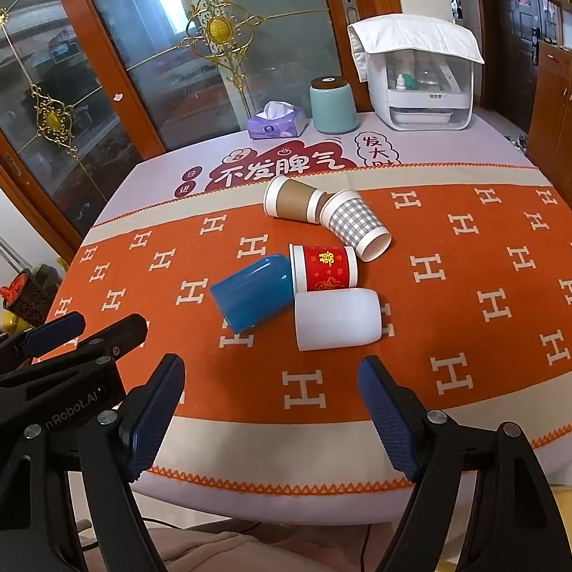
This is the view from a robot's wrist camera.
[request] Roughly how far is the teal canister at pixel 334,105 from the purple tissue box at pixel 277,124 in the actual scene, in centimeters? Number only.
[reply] 15.2
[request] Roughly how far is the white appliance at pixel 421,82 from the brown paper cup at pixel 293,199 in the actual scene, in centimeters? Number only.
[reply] 46.8
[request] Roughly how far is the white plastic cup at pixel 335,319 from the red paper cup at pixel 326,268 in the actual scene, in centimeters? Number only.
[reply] 6.7
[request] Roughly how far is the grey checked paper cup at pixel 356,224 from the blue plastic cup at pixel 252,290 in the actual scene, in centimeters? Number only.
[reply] 16.0
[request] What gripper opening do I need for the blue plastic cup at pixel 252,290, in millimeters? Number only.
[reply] 67
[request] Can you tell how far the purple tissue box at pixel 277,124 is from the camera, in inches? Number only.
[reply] 24.8
